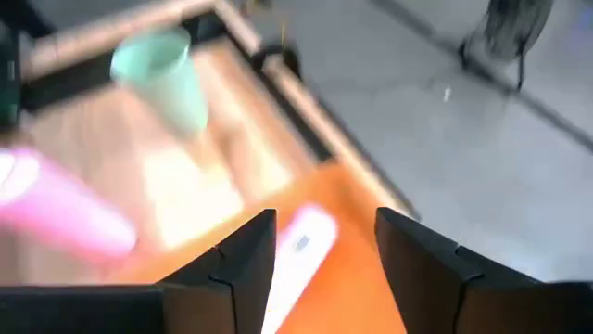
The pink bottle at (52, 209) is located 217 millimeters from the end effector's fingertips.
The green cup is located 328 millimeters from the end effector's fingertips.
